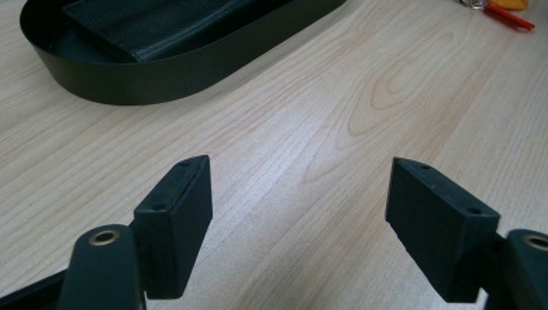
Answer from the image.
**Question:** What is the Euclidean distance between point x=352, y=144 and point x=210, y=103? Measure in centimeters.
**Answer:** About 9.3 centimeters apart.

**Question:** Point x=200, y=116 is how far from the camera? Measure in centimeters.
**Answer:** I'd estimate 19.0 centimeters.

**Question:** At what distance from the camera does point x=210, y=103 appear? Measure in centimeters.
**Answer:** 19.7 centimeters.

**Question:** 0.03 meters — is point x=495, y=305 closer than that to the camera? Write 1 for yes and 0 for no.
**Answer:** 0

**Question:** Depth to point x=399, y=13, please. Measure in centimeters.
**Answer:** Looks like 28.1 centimeters.

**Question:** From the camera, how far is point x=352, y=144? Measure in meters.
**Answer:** Maybe 0.180 meters.

